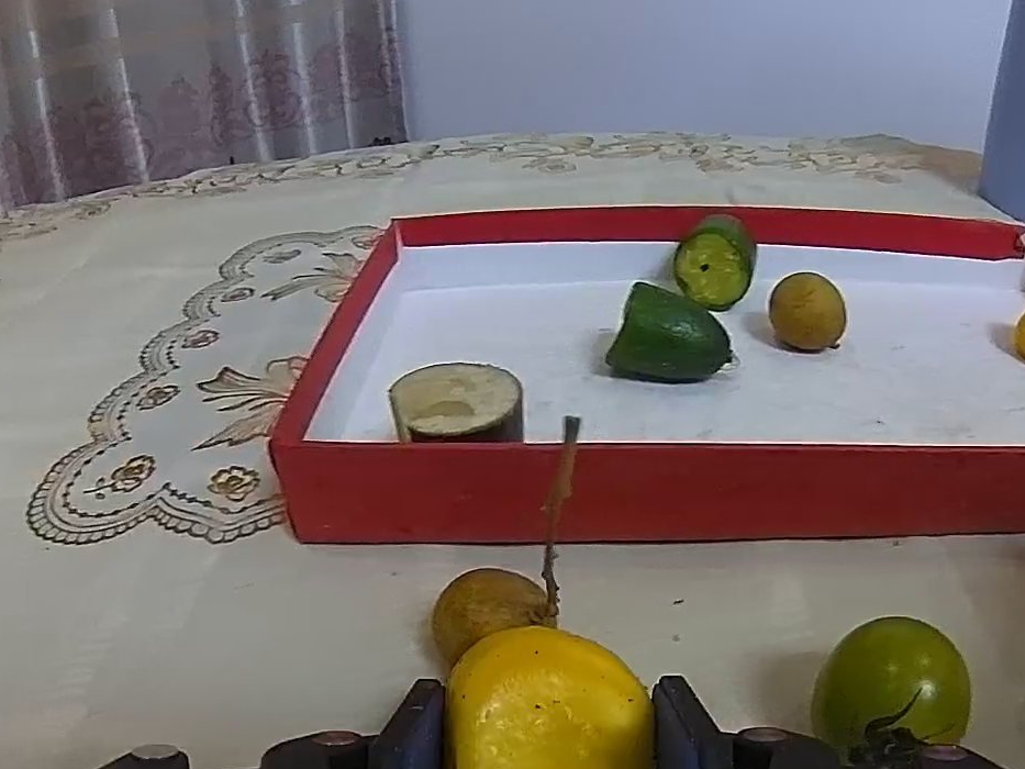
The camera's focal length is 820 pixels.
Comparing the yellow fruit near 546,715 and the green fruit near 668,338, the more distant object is the green fruit.
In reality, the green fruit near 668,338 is 3.9 centimetres wide.
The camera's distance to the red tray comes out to 21.0 centimetres.
